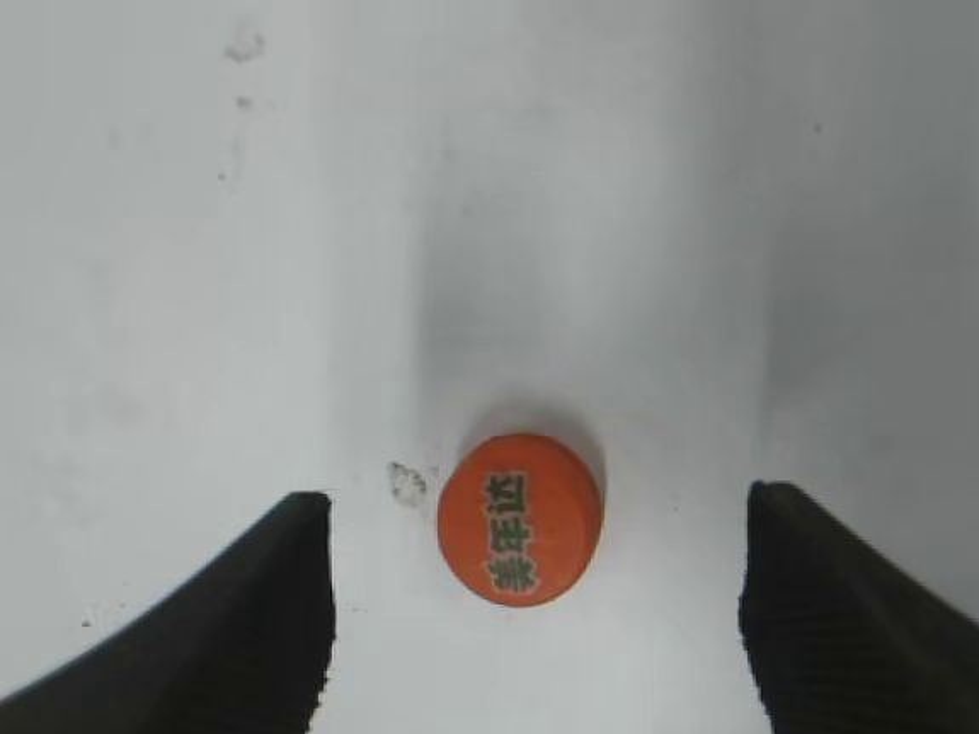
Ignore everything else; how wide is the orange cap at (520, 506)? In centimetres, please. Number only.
2.9

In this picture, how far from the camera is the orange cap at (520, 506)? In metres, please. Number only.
0.142

